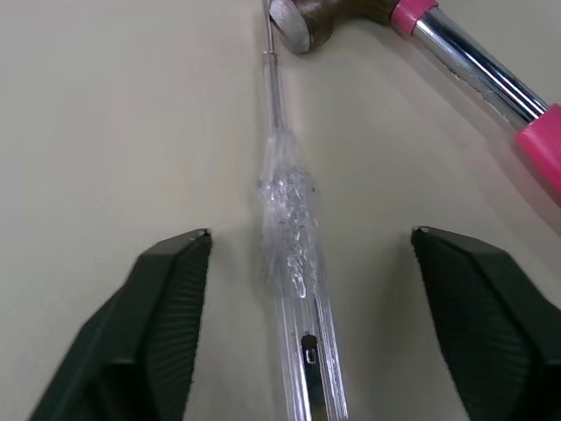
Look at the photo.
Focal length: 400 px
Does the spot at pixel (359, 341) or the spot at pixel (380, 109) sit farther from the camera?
the spot at pixel (380, 109)
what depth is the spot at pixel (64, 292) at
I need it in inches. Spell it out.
four inches
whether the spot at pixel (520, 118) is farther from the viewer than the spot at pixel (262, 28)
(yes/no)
no
